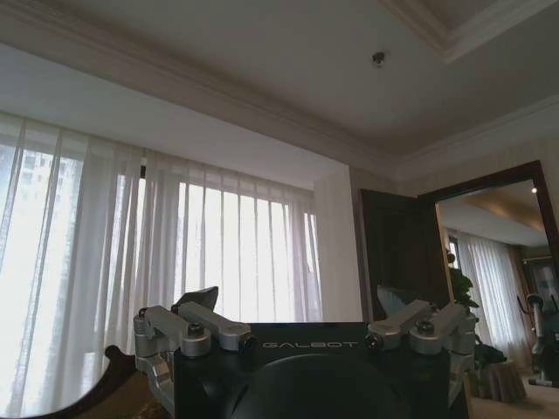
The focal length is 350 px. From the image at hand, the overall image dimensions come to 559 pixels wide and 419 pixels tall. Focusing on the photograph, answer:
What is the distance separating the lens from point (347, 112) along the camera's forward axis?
2.44 m

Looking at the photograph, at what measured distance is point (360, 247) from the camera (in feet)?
8.32

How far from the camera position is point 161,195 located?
263.8 cm

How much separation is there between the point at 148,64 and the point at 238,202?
147.5 cm

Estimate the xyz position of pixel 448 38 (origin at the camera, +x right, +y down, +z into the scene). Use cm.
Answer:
(88.6, -92.2, 181.4)

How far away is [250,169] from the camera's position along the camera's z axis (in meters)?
2.85

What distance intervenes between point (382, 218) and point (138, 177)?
1.83 metres

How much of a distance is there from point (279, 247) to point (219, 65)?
1774 mm

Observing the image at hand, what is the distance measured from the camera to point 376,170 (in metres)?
2.93

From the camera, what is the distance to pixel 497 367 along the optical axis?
3.88 metres

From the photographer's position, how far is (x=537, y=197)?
7.309ft

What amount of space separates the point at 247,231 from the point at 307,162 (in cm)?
84.7

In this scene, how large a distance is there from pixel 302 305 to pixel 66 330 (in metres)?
1.93

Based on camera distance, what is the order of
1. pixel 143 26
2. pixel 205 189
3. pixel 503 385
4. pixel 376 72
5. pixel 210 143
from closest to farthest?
pixel 143 26, pixel 376 72, pixel 210 143, pixel 205 189, pixel 503 385

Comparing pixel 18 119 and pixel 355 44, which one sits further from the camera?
pixel 18 119

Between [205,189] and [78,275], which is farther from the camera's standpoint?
[205,189]

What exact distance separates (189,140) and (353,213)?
1.29 m

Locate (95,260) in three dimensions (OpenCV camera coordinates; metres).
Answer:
(-1.205, 0.311, 2.227)

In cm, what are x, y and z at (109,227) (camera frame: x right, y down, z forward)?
(-116.2, 9.9, 232.6)

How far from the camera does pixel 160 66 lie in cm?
182.6

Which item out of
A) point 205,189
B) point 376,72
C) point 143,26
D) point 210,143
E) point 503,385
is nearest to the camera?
point 143,26

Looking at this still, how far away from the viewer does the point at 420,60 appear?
1.90m

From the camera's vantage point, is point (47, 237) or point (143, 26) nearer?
point (143, 26)
